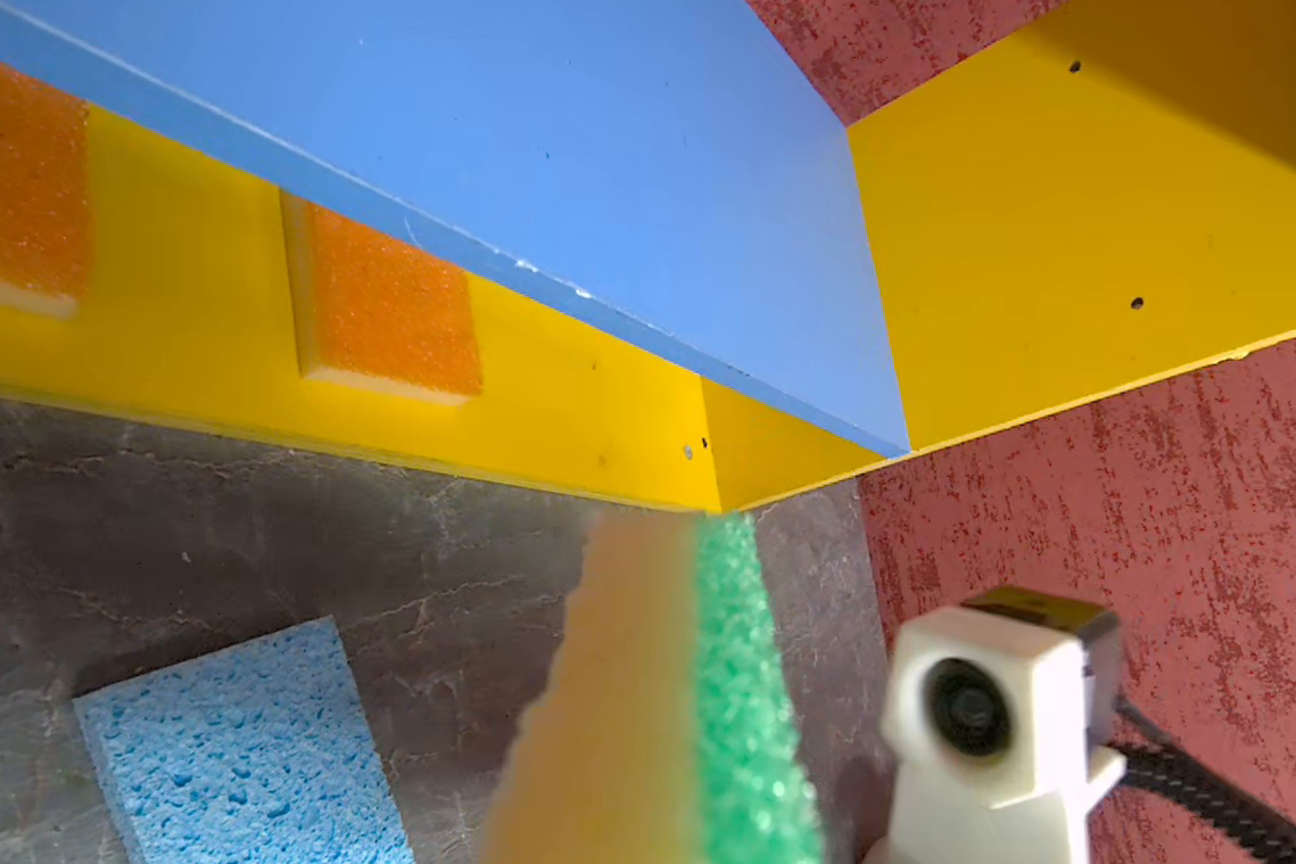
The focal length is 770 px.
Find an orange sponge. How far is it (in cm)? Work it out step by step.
Location: (382, 303)
Edges: (290, 284), (473, 322)
Size in pixels = sqrt((473 - 290)**2 + (322 - 284)**2) = 187 px
True size ~ 7.1 cm
Distance from the camera = focal length * true size / size in pixels = 770 * 7.1 / 187 = 29.2 cm
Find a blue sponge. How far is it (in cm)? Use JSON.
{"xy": [230, 745], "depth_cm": 23.6}
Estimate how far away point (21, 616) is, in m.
0.212
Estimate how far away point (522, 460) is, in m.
0.371
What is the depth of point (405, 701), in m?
0.303
